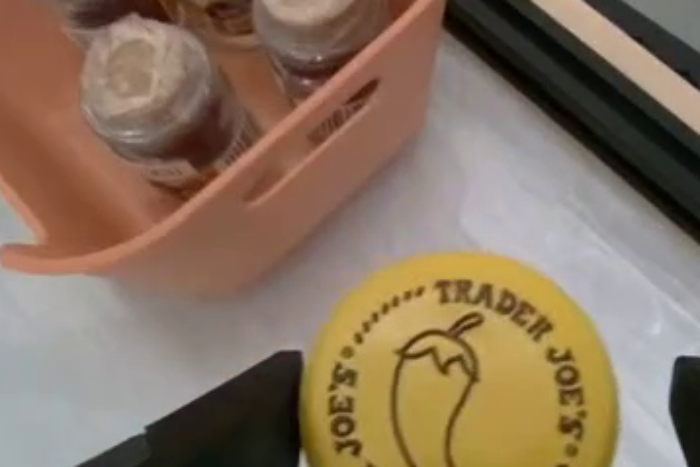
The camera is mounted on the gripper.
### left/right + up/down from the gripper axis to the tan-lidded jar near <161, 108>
The gripper should go 8.5 cm left and 3.7 cm up.

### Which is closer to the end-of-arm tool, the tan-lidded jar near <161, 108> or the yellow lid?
The yellow lid — that one's closer.

